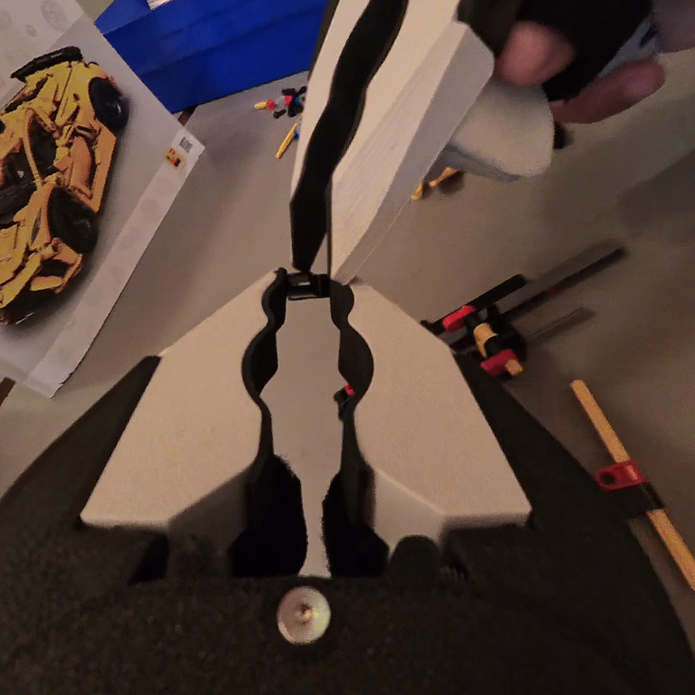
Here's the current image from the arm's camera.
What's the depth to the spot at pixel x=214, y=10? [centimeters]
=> 36 centimeters.
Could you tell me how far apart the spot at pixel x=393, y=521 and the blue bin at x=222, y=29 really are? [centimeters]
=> 47 centimeters.
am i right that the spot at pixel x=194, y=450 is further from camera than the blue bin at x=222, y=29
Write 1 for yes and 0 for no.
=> 0
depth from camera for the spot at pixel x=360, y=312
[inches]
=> 4 inches.
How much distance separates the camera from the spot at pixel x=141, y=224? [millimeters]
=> 353 millimeters.
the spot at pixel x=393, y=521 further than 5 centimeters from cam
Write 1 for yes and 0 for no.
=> 1
